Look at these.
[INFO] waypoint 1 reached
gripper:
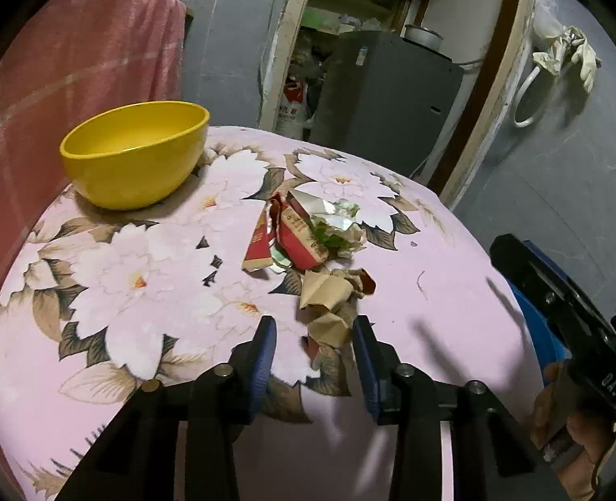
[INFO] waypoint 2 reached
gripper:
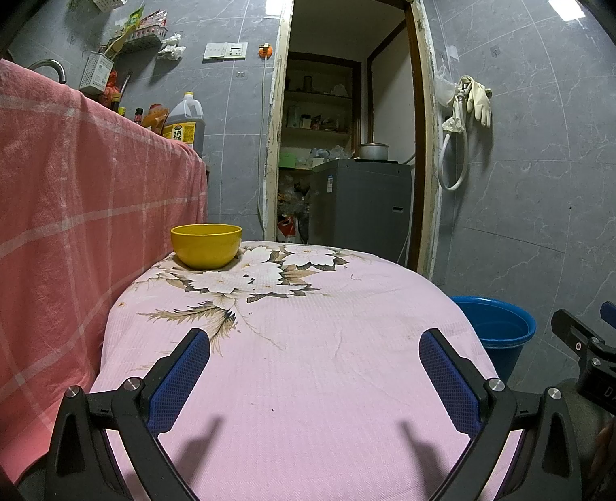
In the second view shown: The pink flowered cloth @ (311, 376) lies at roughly 164 mm from the camera.
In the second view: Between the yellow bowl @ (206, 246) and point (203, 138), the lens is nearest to the yellow bowl @ (206, 246).
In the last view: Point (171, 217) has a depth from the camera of 458 mm.
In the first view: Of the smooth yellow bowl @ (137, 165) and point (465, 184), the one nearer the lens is the smooth yellow bowl @ (137, 165).
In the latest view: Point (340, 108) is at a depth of 2026 mm.
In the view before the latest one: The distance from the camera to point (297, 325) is 134 mm.
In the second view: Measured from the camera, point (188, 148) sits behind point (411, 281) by 175 mm.
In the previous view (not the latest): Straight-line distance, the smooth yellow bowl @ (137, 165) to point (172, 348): 114 mm.
